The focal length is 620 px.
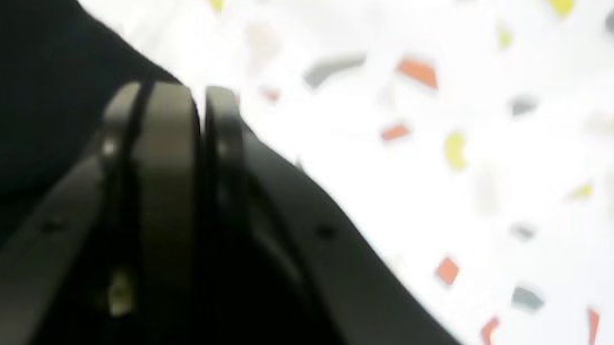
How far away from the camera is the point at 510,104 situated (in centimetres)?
20.1

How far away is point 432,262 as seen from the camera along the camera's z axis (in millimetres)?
196

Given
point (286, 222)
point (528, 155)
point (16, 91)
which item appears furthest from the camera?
point (528, 155)

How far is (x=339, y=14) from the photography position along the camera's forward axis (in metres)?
0.19

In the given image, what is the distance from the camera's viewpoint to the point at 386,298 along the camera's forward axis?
7.4 cm

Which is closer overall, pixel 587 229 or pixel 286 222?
pixel 286 222

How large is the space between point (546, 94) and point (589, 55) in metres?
0.02

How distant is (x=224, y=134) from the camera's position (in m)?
0.10

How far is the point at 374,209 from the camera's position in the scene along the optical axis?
0.19 metres

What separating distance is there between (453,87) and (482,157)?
23 mm

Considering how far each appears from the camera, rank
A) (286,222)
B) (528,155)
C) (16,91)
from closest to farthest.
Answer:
(286,222)
(16,91)
(528,155)

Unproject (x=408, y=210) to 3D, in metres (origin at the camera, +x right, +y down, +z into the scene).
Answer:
(0.029, 0.012, 0.194)

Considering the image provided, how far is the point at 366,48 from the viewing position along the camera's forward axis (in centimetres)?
19.0

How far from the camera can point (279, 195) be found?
9.1 centimetres

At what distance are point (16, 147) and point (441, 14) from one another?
0.13 m

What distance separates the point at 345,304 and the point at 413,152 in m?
0.13

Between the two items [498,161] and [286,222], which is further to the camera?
[498,161]

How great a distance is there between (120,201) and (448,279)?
13.0 centimetres

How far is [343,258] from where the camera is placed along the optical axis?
8.0cm

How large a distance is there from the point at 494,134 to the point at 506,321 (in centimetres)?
5.7

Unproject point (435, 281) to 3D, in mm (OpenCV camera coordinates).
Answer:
(37, 33, 196)

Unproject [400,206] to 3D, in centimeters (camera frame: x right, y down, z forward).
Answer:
(2.6, 1.0, 19.3)
